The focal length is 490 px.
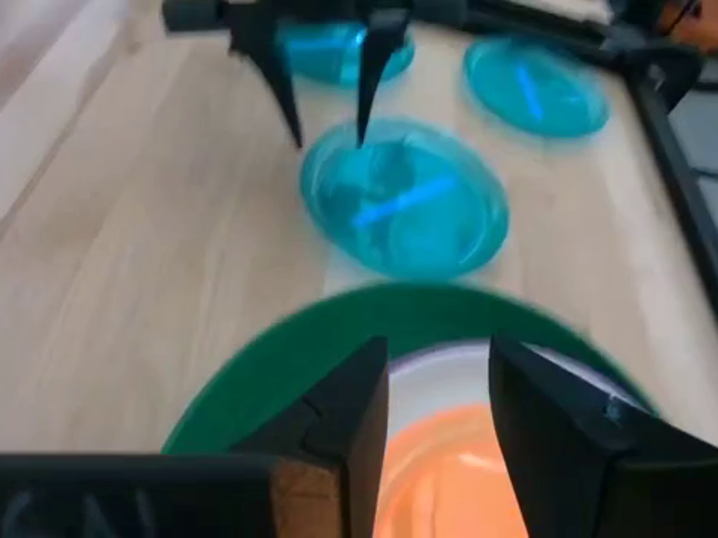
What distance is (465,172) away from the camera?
1.279ft

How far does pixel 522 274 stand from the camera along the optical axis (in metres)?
0.34

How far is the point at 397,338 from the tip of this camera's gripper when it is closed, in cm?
13.8

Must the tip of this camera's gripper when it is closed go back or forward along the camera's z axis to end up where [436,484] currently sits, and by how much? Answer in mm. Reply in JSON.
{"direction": "forward", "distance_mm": 99}

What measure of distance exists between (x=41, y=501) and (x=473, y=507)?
0.20 metres

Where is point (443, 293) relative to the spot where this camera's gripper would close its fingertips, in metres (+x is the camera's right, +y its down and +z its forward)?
(0.027, -0.007, 0.140)

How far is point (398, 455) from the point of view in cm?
20.5

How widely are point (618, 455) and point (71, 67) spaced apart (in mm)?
443

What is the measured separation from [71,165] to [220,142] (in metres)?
0.10

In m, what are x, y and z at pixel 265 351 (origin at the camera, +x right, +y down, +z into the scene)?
(-0.040, 0.036, 0.214)

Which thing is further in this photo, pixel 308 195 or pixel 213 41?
pixel 213 41

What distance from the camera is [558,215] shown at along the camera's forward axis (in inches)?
15.26

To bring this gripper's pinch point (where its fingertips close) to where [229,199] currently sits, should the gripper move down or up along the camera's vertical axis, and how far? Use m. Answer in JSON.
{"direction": "up", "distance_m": 0.066}

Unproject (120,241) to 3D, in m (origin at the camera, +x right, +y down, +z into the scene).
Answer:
(-0.144, -0.017, 0.302)

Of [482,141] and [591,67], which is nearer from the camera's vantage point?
[482,141]

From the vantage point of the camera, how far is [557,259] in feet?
1.18

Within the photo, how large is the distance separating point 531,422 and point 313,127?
0.35 metres

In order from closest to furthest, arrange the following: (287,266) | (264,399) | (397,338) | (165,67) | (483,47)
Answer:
(264,399)
(397,338)
(287,266)
(165,67)
(483,47)

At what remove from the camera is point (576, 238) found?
1.237 feet

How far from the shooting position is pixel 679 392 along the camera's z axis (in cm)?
31.2

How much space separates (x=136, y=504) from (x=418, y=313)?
8.51 inches

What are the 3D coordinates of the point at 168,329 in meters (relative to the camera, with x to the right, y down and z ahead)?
(-0.105, 0.034, 0.276)

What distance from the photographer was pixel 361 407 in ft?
0.23

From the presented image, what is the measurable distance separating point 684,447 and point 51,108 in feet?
1.35

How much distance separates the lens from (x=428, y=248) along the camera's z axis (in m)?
0.34

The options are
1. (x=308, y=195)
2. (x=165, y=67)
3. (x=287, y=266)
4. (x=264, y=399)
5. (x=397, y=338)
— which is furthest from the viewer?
(x=165, y=67)

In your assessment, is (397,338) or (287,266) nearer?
(397,338)
